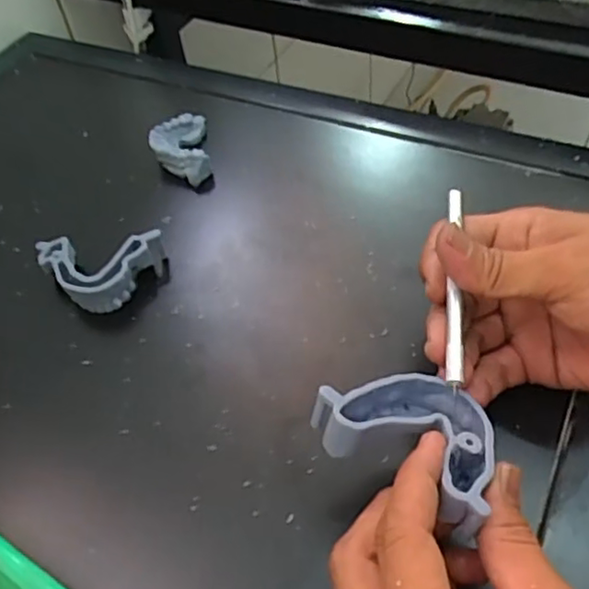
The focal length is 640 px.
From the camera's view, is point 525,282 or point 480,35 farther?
point 480,35

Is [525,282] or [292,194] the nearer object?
[525,282]

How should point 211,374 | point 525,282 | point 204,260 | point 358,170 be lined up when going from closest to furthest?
point 525,282, point 211,374, point 204,260, point 358,170

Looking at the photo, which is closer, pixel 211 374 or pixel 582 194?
pixel 211 374

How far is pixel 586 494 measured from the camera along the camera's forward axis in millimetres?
308

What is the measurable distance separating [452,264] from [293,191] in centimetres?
18.1

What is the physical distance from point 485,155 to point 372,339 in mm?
181

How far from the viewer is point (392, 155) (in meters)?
0.480

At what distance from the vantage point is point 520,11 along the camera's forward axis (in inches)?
18.79

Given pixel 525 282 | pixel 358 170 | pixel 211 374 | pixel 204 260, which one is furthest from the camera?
pixel 358 170

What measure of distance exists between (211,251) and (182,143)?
115 millimetres

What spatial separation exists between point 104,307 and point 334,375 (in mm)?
152

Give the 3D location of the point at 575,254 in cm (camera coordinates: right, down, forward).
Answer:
(12.5, -1.8, 28.6)

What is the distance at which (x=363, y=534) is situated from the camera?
249 millimetres

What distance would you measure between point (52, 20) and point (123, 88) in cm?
20.1

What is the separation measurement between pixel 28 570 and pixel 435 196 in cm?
33.6

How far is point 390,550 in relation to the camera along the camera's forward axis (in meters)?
0.223

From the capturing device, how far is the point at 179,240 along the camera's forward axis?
442 mm

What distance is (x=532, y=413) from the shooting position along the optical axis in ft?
1.102

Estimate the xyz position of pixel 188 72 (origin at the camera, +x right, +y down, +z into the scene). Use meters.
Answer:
(-0.094, -0.196, 0.568)

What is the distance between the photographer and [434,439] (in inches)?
10.24

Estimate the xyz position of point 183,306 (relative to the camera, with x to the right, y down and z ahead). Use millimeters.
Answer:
(-70, 7, 405)

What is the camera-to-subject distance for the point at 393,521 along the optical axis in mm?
231
